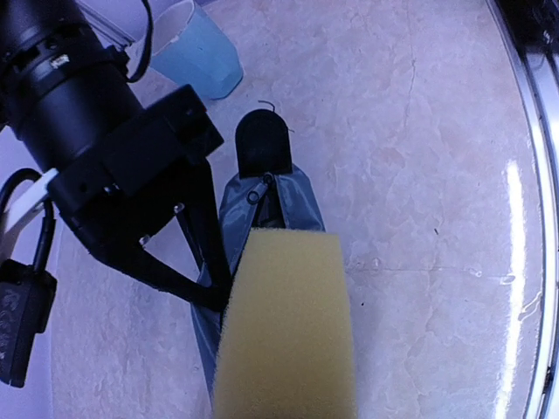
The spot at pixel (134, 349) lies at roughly 328 mm from the camera.
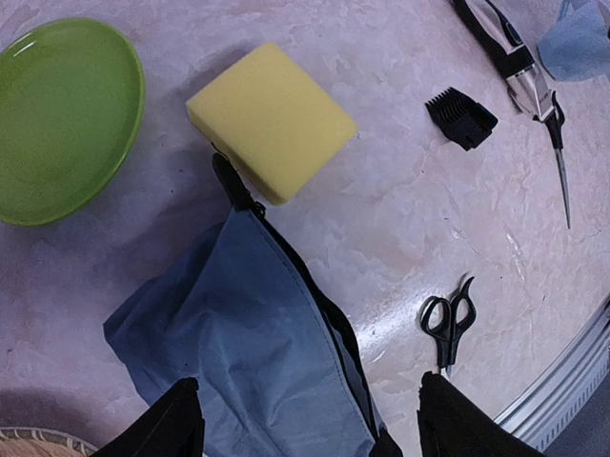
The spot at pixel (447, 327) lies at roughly 245 mm from the camera.
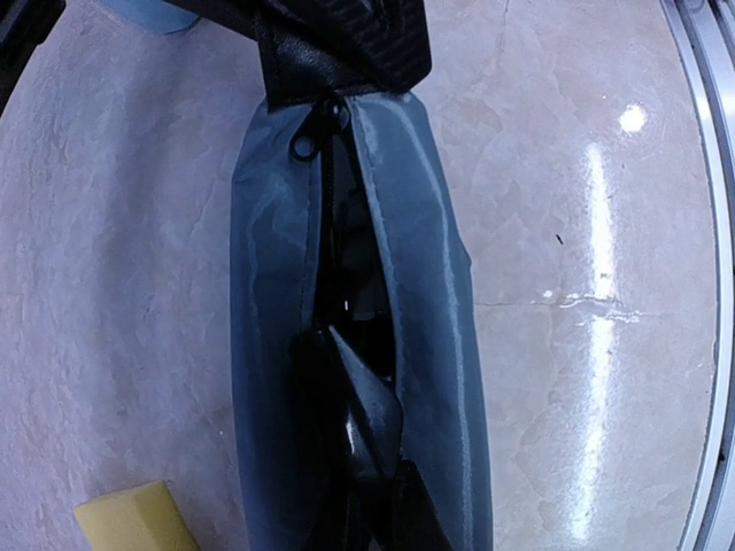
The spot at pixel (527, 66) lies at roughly 178 mm from the camera.
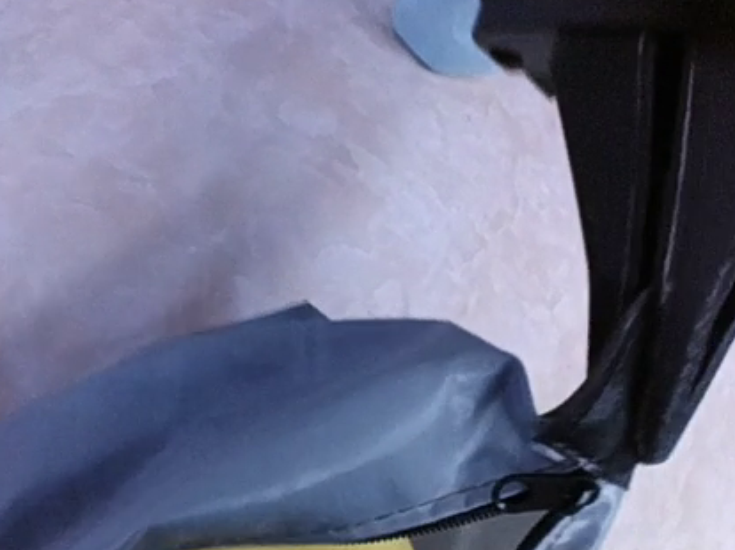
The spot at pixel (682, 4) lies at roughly 93 mm from the camera.
